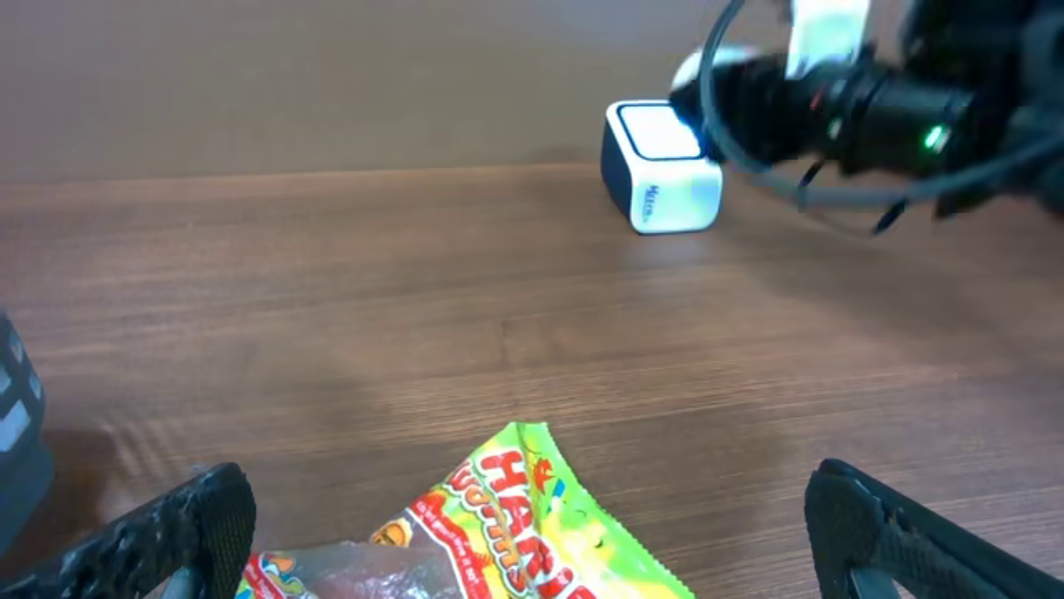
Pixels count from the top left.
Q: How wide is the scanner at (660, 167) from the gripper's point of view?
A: I'd put it at 11.5 cm.
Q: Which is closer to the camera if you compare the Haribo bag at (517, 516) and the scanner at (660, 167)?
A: Closer: the Haribo bag
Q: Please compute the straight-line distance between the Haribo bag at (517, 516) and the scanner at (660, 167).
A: About 34.5 cm.
